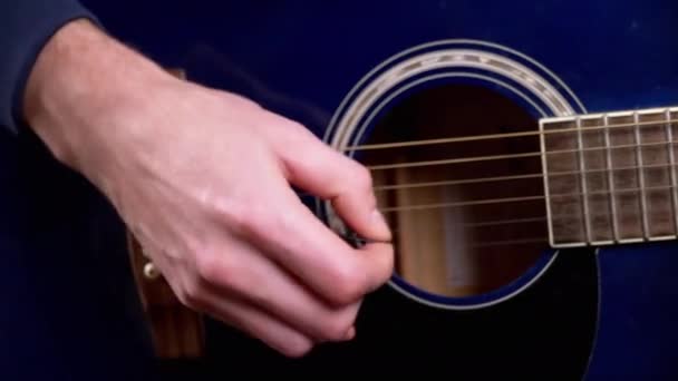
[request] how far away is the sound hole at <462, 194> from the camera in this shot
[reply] 605 mm
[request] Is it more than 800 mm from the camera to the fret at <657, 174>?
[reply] No
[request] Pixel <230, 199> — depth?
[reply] 420 mm
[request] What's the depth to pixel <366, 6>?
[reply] 531 mm
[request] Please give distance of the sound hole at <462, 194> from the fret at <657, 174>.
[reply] 113 mm
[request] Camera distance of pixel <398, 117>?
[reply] 591 mm
